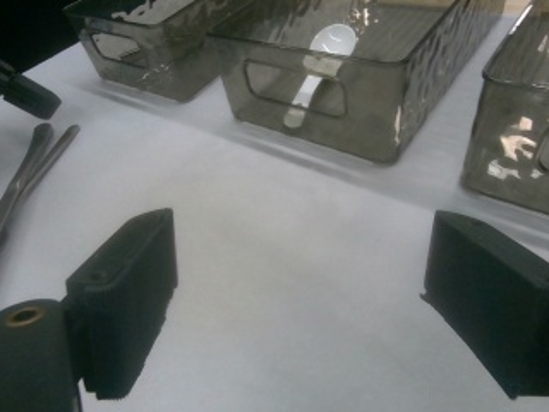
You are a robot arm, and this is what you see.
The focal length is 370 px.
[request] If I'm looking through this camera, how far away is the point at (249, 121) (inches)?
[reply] approximately 12.5 inches
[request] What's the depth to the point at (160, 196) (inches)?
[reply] approximately 11.0 inches
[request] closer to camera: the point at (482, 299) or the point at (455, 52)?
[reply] the point at (482, 299)
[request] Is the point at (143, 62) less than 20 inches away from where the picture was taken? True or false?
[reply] true
